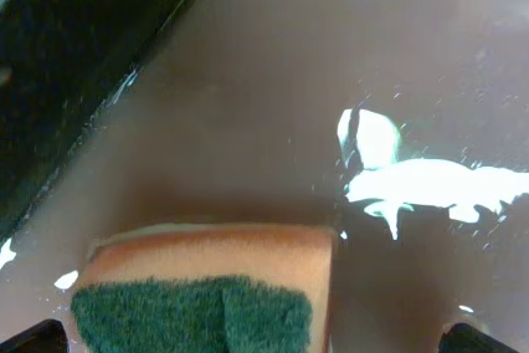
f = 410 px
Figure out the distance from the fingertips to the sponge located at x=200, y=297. 2.8 centimetres
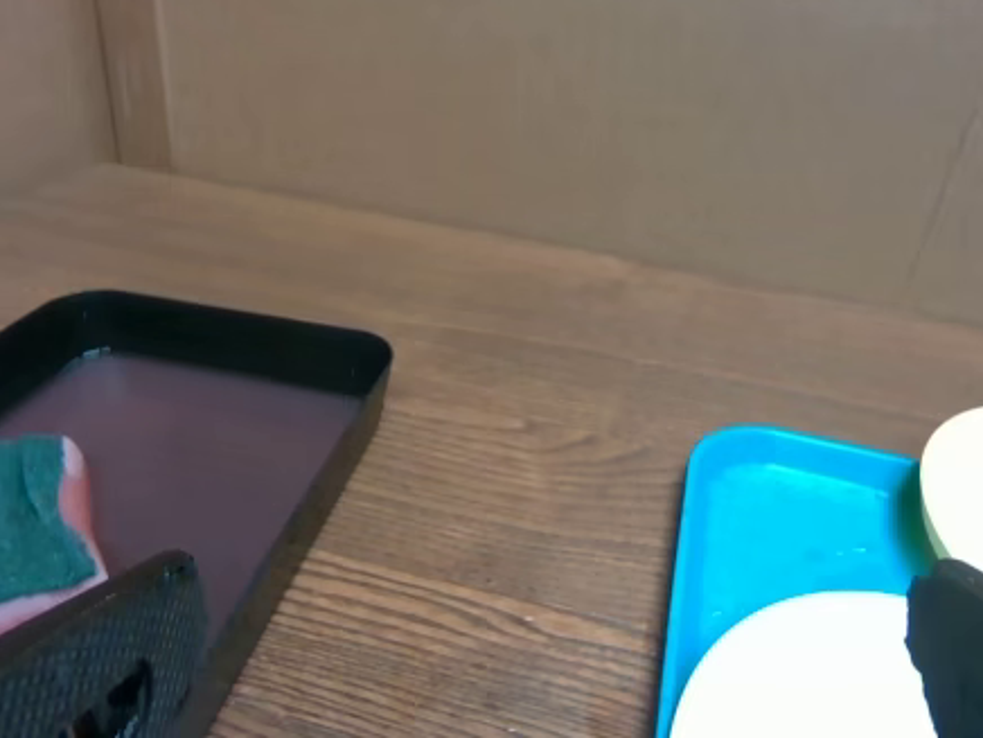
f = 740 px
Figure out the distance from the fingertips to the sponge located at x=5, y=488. 28.3 centimetres
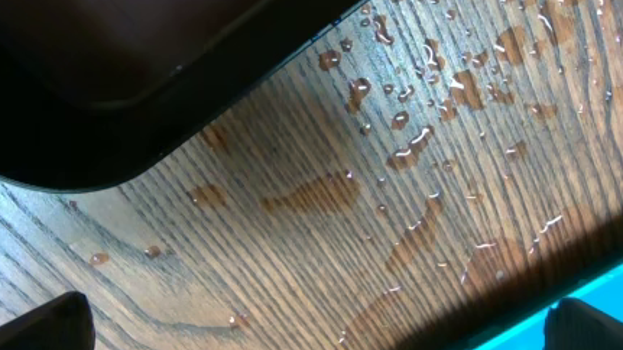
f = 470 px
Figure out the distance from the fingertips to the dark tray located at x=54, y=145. 7.1 centimetres
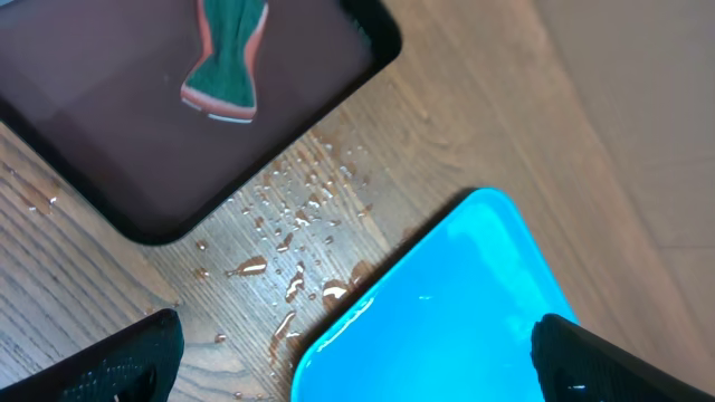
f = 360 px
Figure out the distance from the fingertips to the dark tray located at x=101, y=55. 26.8 centimetres
